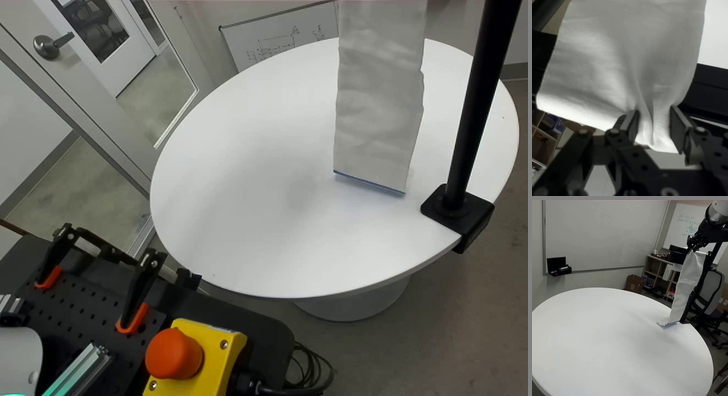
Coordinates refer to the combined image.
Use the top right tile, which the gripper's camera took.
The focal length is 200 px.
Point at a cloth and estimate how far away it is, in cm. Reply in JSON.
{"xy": [614, 54], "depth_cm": 17.8}
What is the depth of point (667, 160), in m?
1.56
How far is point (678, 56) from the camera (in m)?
0.17
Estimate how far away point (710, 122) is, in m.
0.17
